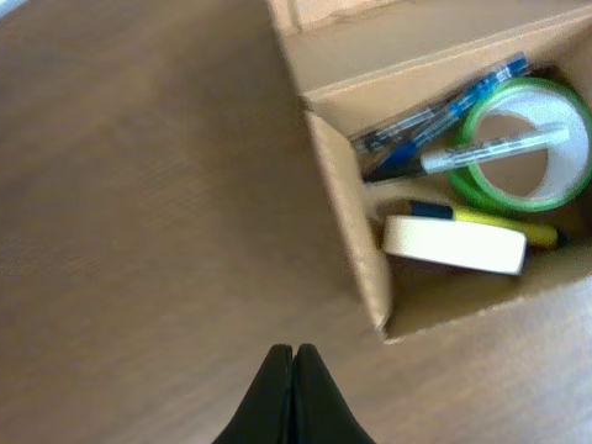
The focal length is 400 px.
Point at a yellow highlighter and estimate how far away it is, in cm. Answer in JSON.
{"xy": [545, 236], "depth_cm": 29.1}
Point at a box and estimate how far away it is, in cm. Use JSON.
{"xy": [380, 54], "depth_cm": 25.0}
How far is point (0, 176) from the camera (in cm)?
36.0
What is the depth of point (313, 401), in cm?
6.5
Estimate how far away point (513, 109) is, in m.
0.30
